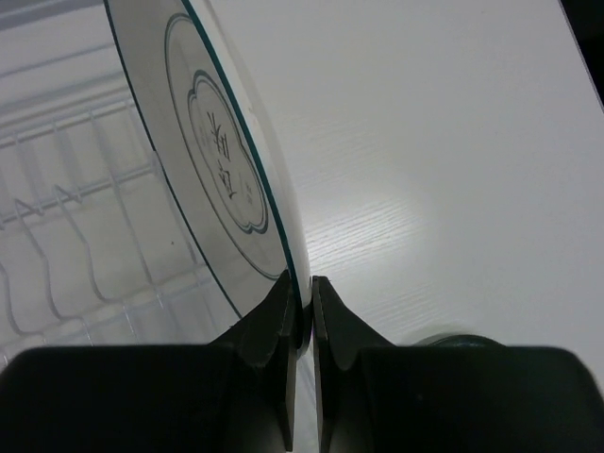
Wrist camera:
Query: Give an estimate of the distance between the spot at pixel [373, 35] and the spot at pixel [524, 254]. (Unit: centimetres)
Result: 27.4 cm
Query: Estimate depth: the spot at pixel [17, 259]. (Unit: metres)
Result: 0.312 m
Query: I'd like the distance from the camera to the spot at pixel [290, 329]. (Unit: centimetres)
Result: 10.0 cm
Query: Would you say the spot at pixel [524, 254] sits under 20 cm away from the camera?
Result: No
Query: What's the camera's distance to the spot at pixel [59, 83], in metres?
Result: 0.335 m
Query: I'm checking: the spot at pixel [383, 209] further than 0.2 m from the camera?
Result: Yes
